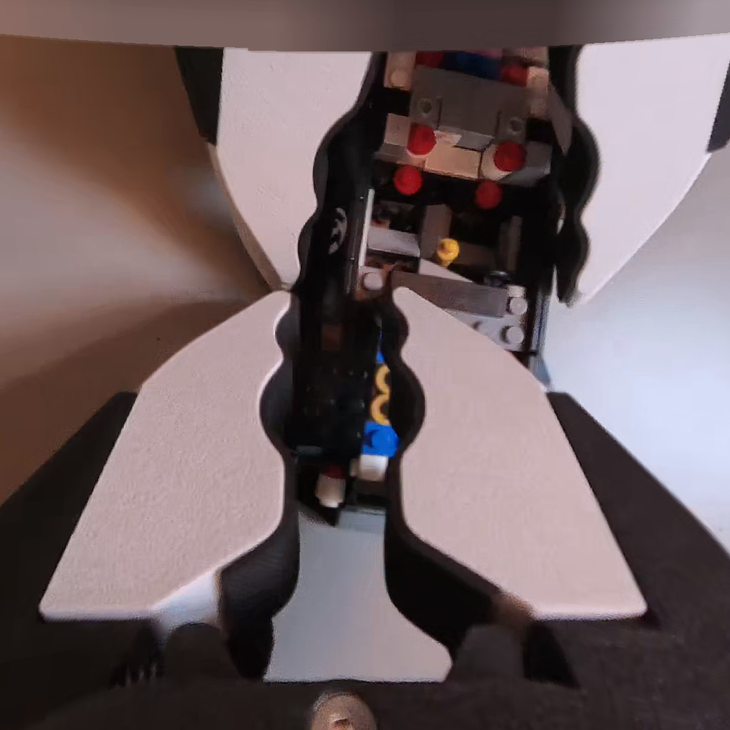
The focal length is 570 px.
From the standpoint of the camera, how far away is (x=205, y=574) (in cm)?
6.7

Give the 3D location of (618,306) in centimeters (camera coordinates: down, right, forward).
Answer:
(-2.0, 8.2, 18.7)

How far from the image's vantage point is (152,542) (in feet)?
0.232

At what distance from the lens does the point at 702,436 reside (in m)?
0.193

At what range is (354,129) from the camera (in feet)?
0.483

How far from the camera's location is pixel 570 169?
0.129m

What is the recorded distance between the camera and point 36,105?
0.155 m

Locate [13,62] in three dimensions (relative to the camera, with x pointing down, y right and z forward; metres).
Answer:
(-0.087, -0.101, 0.154)

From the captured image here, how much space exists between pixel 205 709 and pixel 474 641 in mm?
27

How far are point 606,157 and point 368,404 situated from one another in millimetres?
79

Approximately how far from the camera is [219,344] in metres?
0.106

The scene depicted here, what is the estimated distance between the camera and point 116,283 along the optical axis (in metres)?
0.160

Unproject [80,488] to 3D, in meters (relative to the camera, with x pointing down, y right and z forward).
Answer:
(0.017, -0.039, 0.077)

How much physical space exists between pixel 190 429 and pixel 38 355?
0.097m

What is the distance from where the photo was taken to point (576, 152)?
0.125 metres
